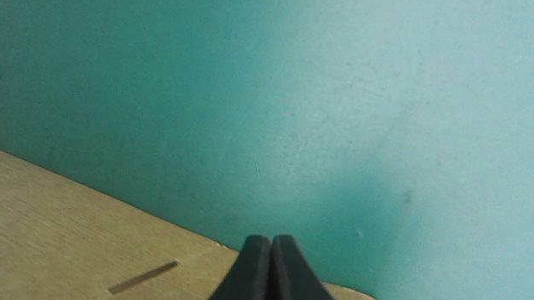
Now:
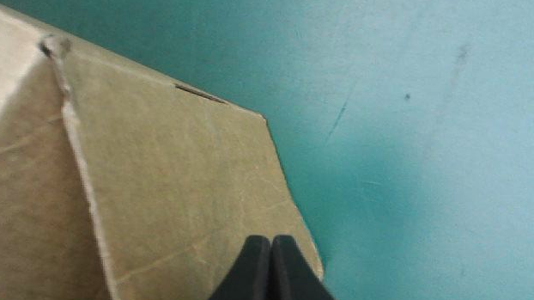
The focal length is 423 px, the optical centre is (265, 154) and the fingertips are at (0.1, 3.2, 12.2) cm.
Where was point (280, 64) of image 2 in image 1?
[239, 195]
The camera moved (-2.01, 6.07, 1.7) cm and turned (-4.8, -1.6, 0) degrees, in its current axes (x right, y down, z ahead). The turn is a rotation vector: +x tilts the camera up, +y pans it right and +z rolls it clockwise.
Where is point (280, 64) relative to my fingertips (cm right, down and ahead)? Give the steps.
In image 1: (239, 195)
Lens distortion: small
With the camera's turn undone = (239, 195) rotated by (4.8, 1.6, 0) degrees = (251, 159)
Shift in y = 159 - 64 = 95 px
Pixels from centre = 159 - 154 = 5 px
Depth = (focal length × move down - pixels from centre × move ahead) / shift = (423 × 6.07 - 5 × 1.7) / 95 = (2567.61 - 8.5) / 95 = 2559.11 / 95 = 26.9 cm
Right of the camera = (x - centre x) × depth / focal length = (280 - 265) × 26.9 / 423 = 1.0 cm
Down from the camera = (y - centre y) × depth / focal length = (64 - 154) × 26.9 / 423 = -5.7 cm
From the fingertips = (right, down, depth) - fingertips = (1.0, -5.7, 26.9) - (0.1, 3.2, 12.2) = (0.9, -8.9, 14.7) cm
Between the fingers? no
